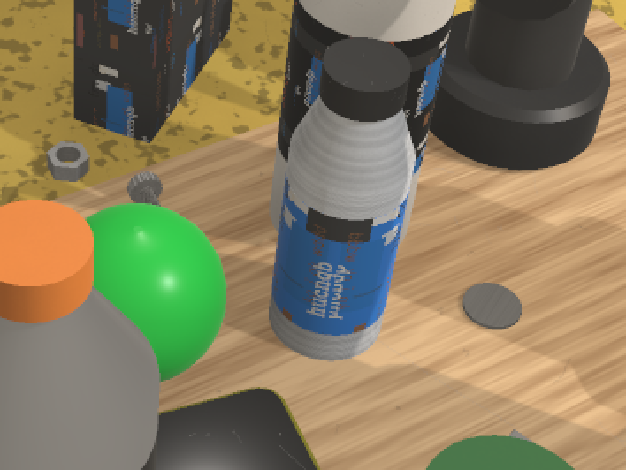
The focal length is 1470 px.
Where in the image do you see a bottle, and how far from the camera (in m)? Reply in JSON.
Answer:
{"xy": [38, 467], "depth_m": 0.369}

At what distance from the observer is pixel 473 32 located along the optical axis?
0.648 m

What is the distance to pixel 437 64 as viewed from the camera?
55.1cm

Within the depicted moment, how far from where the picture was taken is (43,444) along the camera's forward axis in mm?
368

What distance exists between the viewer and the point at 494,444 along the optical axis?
254 mm

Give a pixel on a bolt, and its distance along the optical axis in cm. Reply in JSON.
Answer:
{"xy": [145, 188], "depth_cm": 61.1}

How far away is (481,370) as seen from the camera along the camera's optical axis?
573 mm

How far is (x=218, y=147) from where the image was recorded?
2.130 ft

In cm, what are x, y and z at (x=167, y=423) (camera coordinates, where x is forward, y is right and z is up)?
(52.8, -5.2, -6.8)

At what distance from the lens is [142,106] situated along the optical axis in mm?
632

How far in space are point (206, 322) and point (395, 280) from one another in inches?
4.35

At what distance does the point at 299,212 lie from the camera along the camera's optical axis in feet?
1.716

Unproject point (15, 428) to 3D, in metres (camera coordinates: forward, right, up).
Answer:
(0.366, -0.075, -0.049)
